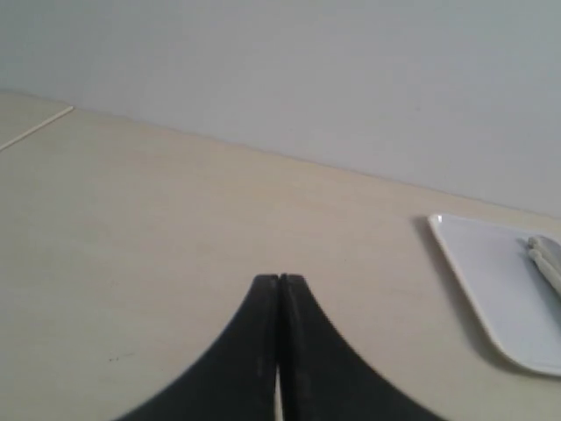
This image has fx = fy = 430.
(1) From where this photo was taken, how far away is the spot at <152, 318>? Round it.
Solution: about 35 centimetres
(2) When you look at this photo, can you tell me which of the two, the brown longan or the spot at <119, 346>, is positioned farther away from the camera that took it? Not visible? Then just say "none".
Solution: none
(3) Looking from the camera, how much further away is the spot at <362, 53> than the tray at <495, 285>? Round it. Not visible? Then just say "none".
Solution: about 12 centimetres
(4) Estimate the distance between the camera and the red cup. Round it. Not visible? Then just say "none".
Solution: none
